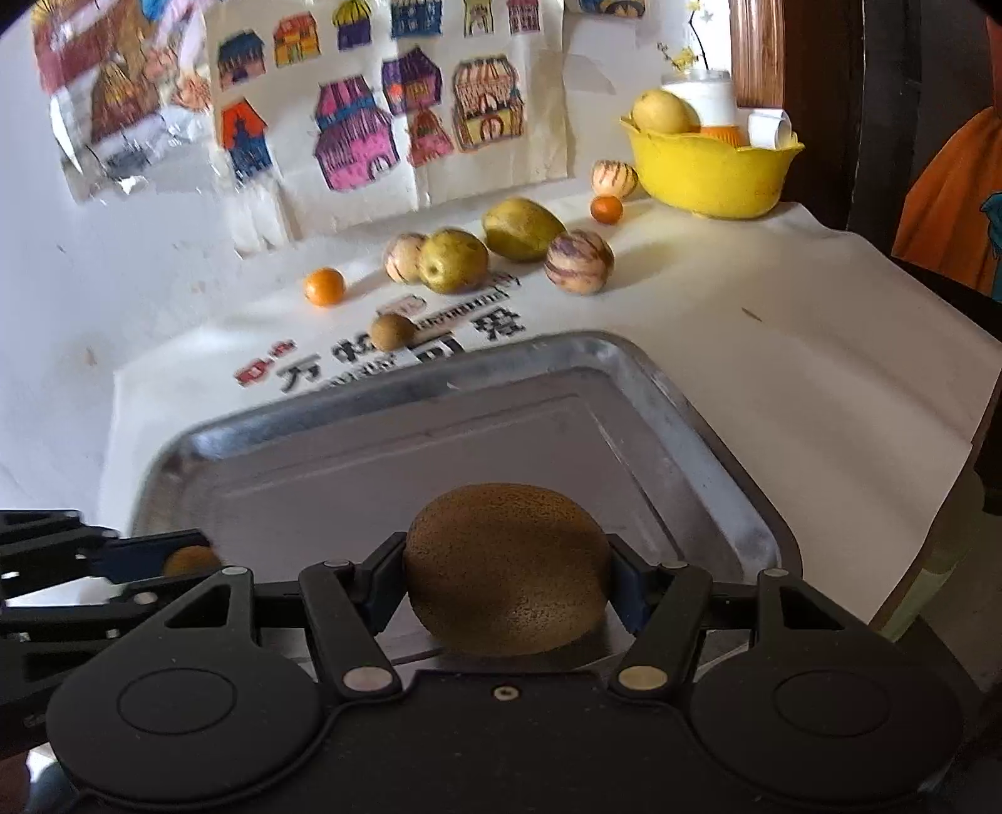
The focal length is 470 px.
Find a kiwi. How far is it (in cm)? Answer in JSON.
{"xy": [506, 567], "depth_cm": 11.1}
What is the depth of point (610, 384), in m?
0.266
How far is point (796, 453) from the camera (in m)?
0.213
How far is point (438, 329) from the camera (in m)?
0.328
